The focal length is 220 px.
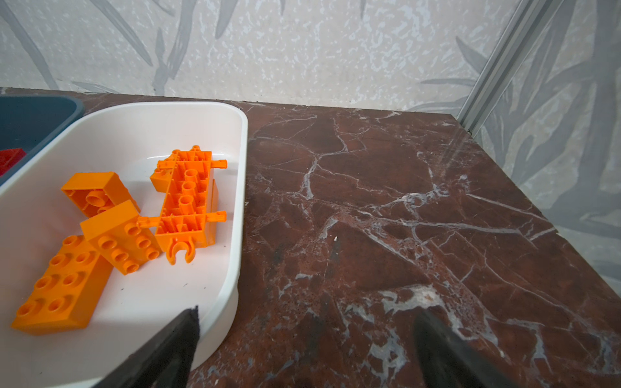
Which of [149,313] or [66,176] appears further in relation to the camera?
[66,176]

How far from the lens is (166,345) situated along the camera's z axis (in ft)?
0.239

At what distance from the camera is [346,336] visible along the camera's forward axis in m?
0.160

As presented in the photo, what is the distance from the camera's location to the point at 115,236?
0.510 ft

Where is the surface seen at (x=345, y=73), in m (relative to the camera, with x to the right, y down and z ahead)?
(0.079, -0.207, 0.398)

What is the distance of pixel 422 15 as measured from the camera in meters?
0.344

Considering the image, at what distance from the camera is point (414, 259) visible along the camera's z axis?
205 mm

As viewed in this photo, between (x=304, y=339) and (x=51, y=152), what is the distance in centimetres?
24.7

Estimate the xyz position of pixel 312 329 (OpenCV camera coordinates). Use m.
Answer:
(0.007, 0.092, 0.161)

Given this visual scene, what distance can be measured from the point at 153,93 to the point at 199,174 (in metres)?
0.339

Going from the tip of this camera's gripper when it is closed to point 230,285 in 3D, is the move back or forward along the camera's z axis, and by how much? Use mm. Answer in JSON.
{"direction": "forward", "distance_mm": 19}

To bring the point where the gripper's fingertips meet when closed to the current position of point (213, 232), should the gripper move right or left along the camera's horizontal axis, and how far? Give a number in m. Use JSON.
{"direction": "left", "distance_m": 0.074}

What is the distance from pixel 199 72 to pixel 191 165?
28.3cm

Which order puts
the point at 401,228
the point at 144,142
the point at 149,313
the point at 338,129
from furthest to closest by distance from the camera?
the point at 338,129 > the point at 144,142 > the point at 401,228 > the point at 149,313

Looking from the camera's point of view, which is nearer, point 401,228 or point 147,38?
point 401,228

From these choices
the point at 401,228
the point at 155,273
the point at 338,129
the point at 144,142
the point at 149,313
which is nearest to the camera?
the point at 149,313

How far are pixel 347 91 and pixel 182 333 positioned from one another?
1.410 feet

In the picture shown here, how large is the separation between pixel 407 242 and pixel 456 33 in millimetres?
355

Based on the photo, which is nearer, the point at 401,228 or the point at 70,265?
the point at 70,265

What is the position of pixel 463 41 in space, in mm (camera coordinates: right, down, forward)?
(267, -239, 363)

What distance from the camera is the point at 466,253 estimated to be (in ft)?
0.696

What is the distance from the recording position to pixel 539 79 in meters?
0.321

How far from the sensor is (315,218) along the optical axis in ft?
0.754

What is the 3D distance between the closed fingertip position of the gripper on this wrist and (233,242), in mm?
59

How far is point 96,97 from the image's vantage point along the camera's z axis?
0.388 meters

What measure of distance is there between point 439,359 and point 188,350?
9.3 centimetres

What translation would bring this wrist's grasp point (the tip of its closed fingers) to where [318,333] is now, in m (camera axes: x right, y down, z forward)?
(0.013, 0.044, 0.065)
